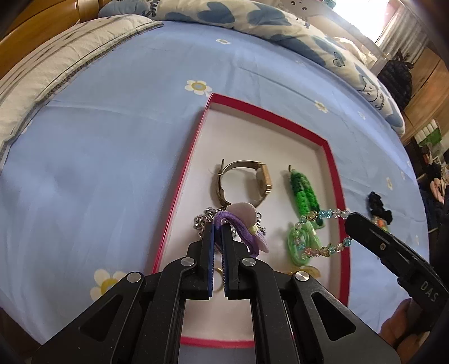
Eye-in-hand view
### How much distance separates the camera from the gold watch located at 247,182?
approx. 19.7cm

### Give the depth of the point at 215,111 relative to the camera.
approx. 24.1cm

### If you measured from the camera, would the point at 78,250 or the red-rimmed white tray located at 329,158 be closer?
the point at 78,250

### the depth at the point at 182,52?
approx. 31.3cm

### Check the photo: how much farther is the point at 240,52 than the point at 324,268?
approx. 21.6cm

